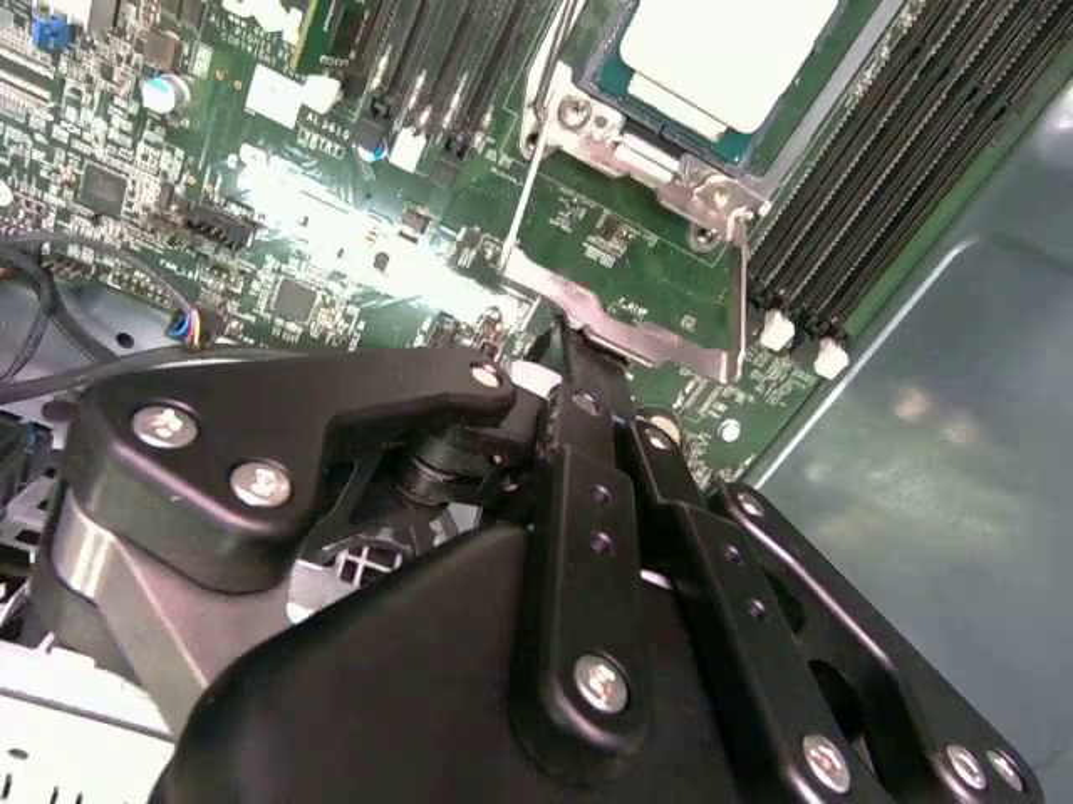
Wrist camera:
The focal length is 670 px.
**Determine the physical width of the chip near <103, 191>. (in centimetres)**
1.2 cm.

